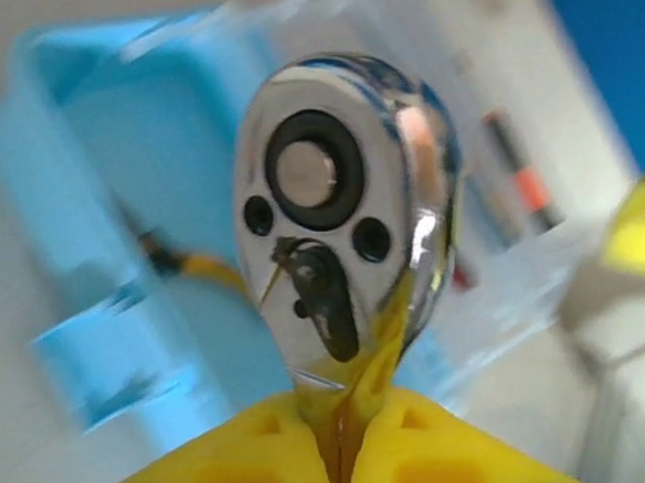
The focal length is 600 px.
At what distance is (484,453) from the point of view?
7.3cm

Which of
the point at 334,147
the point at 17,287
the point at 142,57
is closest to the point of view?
the point at 334,147

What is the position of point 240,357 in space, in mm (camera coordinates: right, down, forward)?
(-46, 65, 344)

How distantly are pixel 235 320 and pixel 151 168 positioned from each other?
99 mm

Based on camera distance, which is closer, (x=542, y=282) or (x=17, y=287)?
(x=17, y=287)

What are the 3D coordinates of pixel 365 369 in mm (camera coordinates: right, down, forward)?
(5, 15, 73)

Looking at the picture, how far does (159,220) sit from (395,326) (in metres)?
0.283

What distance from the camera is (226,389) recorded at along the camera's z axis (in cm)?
33.0

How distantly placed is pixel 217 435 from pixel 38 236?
0.741 ft

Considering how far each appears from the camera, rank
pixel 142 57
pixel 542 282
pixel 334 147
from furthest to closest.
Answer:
pixel 542 282
pixel 142 57
pixel 334 147

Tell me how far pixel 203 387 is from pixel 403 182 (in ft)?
0.645

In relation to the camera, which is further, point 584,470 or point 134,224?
point 584,470

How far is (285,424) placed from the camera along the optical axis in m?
0.082

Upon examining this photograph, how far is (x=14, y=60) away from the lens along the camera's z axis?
0.750 ft

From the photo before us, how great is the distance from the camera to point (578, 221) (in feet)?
2.249

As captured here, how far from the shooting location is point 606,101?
2.020ft

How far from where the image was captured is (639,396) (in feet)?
2.438

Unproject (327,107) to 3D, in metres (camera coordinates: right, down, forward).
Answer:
(0.001, -0.015, 0.068)

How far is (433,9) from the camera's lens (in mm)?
402

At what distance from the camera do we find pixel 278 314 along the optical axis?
76 mm

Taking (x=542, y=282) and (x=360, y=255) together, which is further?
(x=542, y=282)

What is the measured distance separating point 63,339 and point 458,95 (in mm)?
283

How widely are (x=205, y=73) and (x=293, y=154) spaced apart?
12.55 inches
